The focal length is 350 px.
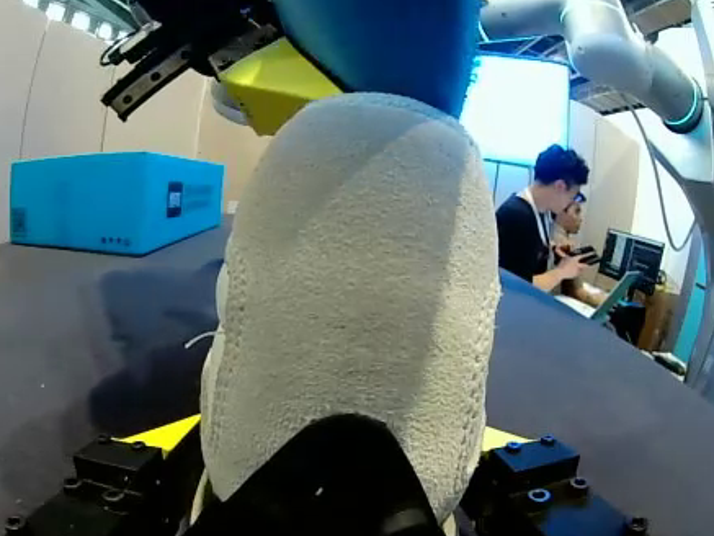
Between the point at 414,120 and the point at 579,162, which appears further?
the point at 579,162

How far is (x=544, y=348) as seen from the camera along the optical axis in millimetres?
293

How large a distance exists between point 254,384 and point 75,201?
49.4 cm

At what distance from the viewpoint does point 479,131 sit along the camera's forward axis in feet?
5.78

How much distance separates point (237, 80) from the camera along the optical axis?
0.07 m

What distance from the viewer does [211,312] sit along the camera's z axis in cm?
26.4

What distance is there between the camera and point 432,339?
0.211 feet

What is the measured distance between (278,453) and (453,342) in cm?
4.1

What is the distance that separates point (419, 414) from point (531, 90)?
200.5cm

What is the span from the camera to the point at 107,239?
1.252 ft

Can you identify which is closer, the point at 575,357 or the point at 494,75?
the point at 575,357

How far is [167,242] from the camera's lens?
0.47 meters

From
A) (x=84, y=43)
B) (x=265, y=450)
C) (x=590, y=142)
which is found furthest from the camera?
(x=590, y=142)

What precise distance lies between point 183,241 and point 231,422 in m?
0.54

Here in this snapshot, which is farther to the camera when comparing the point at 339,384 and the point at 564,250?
the point at 564,250

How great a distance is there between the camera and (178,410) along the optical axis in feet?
0.46

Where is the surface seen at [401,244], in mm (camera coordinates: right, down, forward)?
(8, -4, 63)

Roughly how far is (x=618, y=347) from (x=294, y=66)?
43.8 centimetres

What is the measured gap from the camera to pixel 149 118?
2.12 meters

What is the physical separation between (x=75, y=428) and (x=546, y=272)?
5.029ft

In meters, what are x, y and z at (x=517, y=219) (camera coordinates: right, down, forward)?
(0.635, -0.197, 1.259)

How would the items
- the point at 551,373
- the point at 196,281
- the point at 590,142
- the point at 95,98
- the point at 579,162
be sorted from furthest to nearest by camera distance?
the point at 590,142, the point at 95,98, the point at 579,162, the point at 196,281, the point at 551,373

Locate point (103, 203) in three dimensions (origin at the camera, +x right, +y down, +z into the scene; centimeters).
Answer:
(-33.7, -9.4, 36.9)
